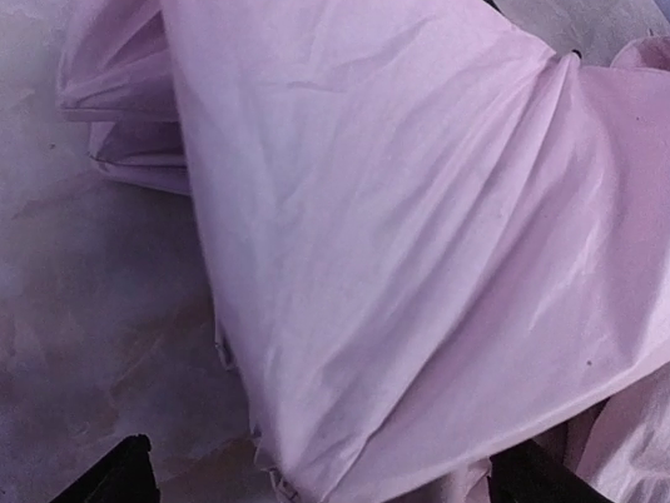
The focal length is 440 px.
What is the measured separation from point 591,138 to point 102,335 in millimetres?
157

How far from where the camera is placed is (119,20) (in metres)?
0.107

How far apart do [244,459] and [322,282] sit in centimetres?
10.8

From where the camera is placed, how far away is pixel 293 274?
6.0 cm

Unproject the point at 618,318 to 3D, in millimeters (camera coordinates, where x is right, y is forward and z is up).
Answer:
(50, 66, -12)

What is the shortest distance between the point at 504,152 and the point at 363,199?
3.6 centimetres

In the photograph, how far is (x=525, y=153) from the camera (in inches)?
3.39

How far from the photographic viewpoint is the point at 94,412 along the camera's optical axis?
12.7 cm

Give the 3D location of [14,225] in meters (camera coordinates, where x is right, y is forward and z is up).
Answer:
(-0.115, 0.130, 0.009)

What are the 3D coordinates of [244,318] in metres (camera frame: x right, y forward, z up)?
(-0.012, 0.057, -0.009)

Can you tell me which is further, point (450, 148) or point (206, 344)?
point (206, 344)

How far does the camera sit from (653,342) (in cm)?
6.3

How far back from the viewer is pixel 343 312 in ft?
0.204

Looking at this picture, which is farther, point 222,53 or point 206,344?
point 206,344

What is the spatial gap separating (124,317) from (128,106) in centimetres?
7.1

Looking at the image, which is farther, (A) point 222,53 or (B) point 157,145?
(B) point 157,145

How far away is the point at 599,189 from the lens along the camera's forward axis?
0.083 m

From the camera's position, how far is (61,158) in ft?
0.465

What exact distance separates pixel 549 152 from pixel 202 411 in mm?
131

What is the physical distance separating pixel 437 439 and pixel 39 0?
0.749 ft

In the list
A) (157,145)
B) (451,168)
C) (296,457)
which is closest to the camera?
(296,457)

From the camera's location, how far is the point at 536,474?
0.074m

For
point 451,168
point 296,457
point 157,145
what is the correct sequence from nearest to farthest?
point 296,457
point 451,168
point 157,145
